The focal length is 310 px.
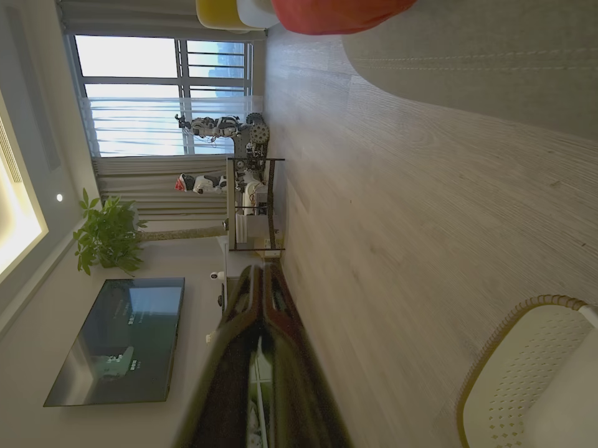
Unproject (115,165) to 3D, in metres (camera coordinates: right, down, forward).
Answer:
(-2.319, -0.739, 3.661)

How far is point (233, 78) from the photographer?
3.579 m

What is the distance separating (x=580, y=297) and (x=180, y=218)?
3923mm

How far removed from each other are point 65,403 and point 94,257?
170.7 centimetres

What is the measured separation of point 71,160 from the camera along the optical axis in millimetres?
3446

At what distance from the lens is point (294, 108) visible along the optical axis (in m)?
2.077

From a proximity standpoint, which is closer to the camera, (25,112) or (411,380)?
(411,380)

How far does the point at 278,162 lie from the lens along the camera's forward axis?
276.2cm

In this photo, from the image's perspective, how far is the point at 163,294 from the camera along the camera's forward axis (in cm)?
270.8

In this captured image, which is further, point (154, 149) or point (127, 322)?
point (154, 149)

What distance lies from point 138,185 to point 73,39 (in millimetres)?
1735

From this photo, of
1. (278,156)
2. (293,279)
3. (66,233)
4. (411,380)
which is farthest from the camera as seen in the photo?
(66,233)

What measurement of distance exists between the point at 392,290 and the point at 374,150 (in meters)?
0.441

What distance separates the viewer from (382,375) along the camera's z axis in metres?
1.051

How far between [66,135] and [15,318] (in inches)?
82.32

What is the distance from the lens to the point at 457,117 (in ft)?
2.223

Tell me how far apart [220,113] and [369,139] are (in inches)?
117.38

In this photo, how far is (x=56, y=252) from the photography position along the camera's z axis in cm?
319.8

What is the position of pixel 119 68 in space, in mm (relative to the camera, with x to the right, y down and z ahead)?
(-2056, -1805, 3311)

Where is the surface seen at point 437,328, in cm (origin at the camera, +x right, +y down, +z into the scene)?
(32.2, 24.7, 77.3)

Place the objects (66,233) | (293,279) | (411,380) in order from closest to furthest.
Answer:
(411,380) → (293,279) → (66,233)

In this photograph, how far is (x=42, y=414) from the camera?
190.5 centimetres

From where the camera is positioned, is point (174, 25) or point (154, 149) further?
point (154, 149)
